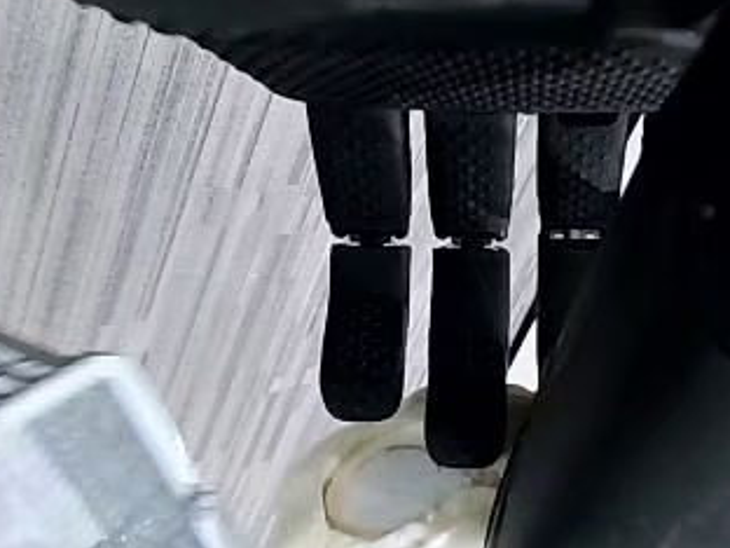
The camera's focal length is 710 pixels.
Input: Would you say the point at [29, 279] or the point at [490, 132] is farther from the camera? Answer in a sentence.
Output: The point at [29, 279] sits farther back.
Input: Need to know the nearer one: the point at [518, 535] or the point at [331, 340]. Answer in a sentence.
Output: The point at [518, 535] is closer.
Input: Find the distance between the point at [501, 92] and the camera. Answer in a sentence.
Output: It's about 3 inches away.
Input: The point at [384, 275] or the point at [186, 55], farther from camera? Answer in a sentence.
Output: The point at [186, 55] is further.
